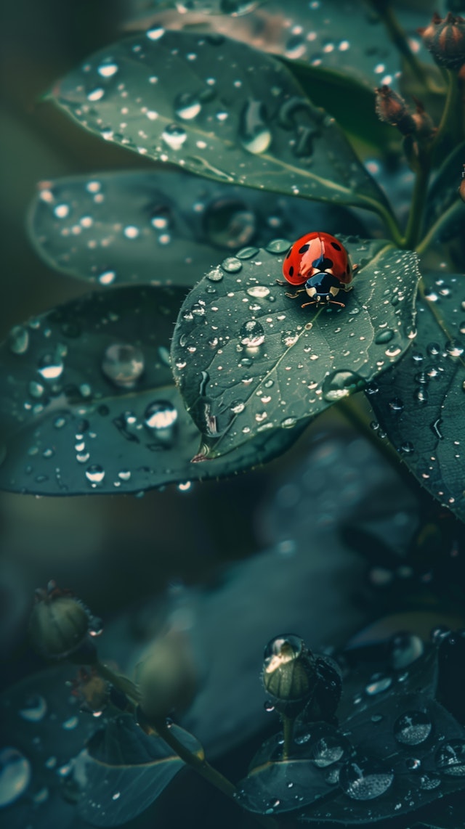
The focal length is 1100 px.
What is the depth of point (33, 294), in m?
0.13
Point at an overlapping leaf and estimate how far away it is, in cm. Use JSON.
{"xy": [215, 117], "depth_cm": 9.3}
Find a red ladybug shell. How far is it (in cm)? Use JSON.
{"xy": [317, 258], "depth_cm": 8.0}
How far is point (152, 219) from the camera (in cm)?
10.5
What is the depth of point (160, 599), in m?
0.10
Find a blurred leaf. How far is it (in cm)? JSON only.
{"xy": [161, 225], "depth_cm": 10.4}
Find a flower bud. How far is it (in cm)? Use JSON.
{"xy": [166, 676], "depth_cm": 9.2}
